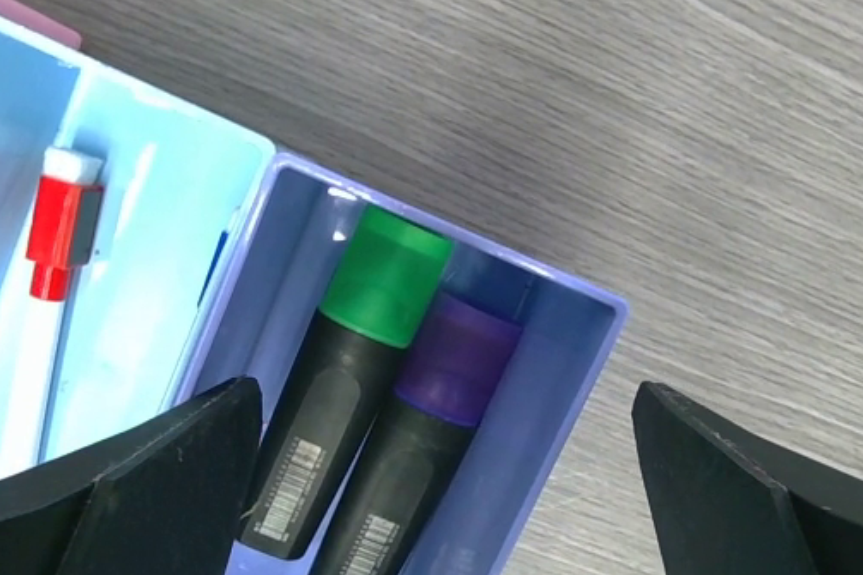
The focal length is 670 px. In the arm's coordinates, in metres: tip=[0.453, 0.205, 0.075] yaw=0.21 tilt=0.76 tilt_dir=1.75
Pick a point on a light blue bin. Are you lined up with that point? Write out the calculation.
Light blue bin: pixel (162, 129)
Where the gripper would land if it went straight down: (440, 379)
Offset right in the image: about -0.077 m
Offset up in the image: about 0.064 m
Image right, in the arm's axes = (cos(yaw), sin(yaw)) = (cos(0.21), sin(0.21)) = (0.978, 0.208)
Image up, in the arm's axes = (-sin(yaw), cos(yaw)) = (-0.208, 0.978)
Move = offset right * image right + offset up * image up = -0.077 * (0.978, 0.208) + 0.064 * (-0.208, 0.978) = (-0.089, 0.047) m
New position = tip + move = (0.453, 0.205) + (-0.089, 0.047) = (0.364, 0.252) m
Length of the move = sqrt((-0.089)^2 + 0.047^2) = 0.101 m
Lined up (within 0.02 m)? 0.101 >= 0.02, so no
